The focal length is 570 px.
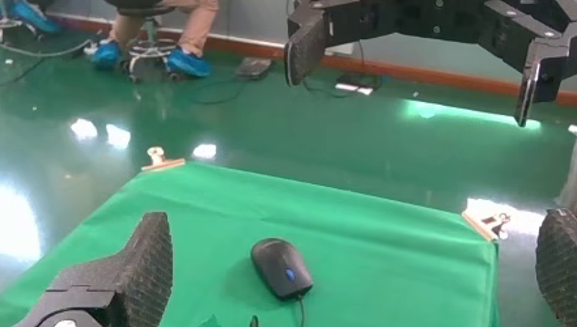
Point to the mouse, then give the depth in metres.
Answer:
(280, 267), 0.740 metres

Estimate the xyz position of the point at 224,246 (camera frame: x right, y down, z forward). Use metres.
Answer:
(-0.089, 0.118, 0.803)

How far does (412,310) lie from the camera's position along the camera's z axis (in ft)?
2.29

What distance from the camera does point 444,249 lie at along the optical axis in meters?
0.80

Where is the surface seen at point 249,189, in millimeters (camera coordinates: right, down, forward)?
(-62, 42, 928)

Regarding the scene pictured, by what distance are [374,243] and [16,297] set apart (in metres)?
0.47

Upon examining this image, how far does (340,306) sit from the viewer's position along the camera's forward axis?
703 millimetres

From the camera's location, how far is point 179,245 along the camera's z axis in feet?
2.65

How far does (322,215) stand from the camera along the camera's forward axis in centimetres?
87.0

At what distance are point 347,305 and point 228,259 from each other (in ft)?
0.59

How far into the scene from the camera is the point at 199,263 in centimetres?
77.4

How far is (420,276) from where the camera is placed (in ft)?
2.46

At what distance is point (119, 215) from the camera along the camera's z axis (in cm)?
86.9
